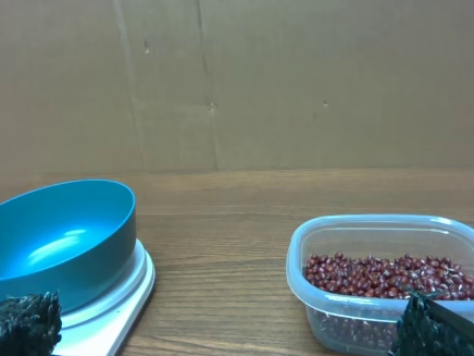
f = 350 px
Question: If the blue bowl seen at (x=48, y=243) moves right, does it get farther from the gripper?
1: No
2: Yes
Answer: 1

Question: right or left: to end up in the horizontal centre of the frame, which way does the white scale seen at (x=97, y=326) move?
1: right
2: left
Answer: 1

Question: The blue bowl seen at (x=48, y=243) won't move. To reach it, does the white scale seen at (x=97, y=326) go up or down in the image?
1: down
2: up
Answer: 2

